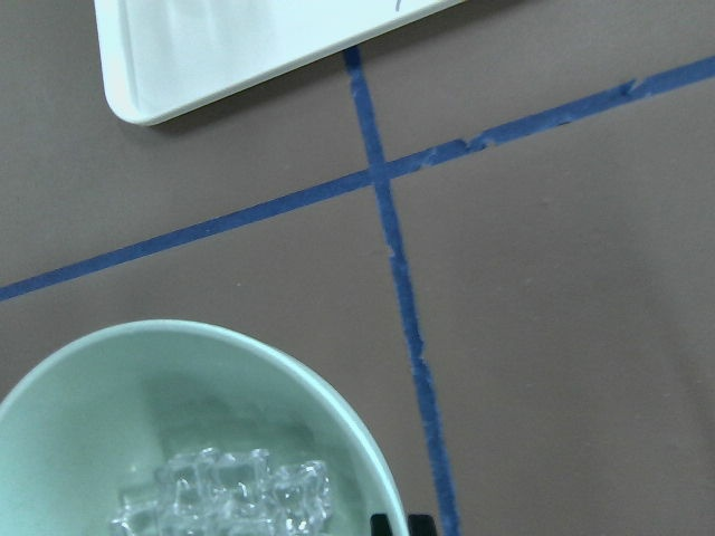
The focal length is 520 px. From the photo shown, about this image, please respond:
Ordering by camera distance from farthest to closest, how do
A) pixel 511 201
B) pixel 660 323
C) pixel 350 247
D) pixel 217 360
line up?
pixel 350 247
pixel 511 201
pixel 660 323
pixel 217 360

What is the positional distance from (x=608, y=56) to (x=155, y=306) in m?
0.298

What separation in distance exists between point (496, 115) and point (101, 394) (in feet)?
0.747

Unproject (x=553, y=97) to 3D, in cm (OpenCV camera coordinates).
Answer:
(10.1, -8.7, 26.7)

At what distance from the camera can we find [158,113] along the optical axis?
0.332 m

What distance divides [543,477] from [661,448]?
0.055 meters

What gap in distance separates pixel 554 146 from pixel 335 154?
0.120 m

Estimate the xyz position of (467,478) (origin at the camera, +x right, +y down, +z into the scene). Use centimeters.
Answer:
(5.5, 10.8, 26.2)

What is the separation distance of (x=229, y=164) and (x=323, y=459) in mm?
199

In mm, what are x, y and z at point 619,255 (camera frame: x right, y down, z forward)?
(126, -5, 251)

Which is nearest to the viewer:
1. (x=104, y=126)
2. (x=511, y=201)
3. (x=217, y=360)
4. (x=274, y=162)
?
(x=217, y=360)

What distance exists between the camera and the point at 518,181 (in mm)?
269

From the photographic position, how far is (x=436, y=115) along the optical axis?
0.938ft

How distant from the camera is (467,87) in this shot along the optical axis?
0.925ft

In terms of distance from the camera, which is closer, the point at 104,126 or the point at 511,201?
the point at 511,201

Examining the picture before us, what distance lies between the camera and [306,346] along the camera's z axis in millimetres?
297

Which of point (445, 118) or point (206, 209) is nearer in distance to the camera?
point (445, 118)

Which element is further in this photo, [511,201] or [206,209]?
[206,209]

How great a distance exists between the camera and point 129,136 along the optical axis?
354 millimetres

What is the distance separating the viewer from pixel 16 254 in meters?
0.377

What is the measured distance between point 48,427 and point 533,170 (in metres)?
0.243

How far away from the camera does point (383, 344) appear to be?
0.928ft

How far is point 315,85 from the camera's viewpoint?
1.022ft
